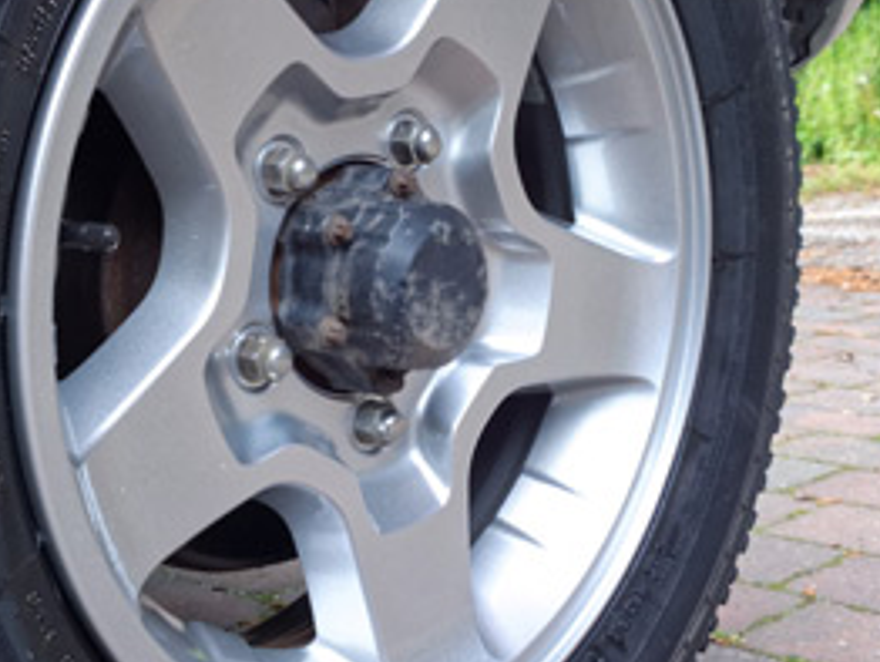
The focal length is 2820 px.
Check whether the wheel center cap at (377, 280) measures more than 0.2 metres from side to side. No.
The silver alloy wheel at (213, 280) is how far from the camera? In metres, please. Approximately 1.165 metres.
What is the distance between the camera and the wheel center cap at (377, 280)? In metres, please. Approximately 1.194 metres.
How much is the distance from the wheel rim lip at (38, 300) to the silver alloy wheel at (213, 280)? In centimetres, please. Approximately 11.0 centimetres.
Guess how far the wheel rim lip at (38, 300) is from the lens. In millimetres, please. Approximately 1071 millimetres.
